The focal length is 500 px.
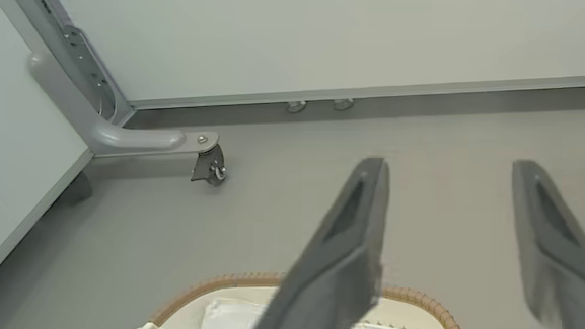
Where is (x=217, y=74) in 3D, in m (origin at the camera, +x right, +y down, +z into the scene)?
(-0.121, -0.154, 0.898)

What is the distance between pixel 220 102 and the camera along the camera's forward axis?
3.110 feet

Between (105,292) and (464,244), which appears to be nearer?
(464,244)

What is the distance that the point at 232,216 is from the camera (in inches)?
31.99

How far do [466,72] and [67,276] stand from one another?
0.66 metres

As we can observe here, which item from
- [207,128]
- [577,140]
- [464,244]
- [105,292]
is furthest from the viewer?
[207,128]

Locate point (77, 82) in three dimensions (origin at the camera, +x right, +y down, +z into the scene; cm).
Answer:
(-34.5, -13.9, 93.3)

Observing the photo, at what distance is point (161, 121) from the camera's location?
1050 mm

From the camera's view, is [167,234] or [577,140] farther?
[167,234]

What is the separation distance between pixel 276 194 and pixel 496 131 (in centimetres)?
36.5

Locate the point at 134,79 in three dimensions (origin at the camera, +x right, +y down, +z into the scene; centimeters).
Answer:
(-26.8, -15.2, 96.8)

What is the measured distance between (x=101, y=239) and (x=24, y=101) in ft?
0.76

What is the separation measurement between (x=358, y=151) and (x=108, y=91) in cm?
46.6

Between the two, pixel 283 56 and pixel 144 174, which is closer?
pixel 283 56

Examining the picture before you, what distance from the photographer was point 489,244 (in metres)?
0.61

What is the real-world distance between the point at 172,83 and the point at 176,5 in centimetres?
16.1

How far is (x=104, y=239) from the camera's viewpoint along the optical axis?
87.3 cm

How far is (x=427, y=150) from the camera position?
77.8 centimetres

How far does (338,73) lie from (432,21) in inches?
7.26

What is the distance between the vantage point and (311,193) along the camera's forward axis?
792 mm

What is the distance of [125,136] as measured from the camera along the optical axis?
34.90 inches

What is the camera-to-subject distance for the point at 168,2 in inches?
32.63

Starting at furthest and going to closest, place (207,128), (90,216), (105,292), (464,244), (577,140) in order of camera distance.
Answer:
(207,128) → (90,216) → (105,292) → (577,140) → (464,244)
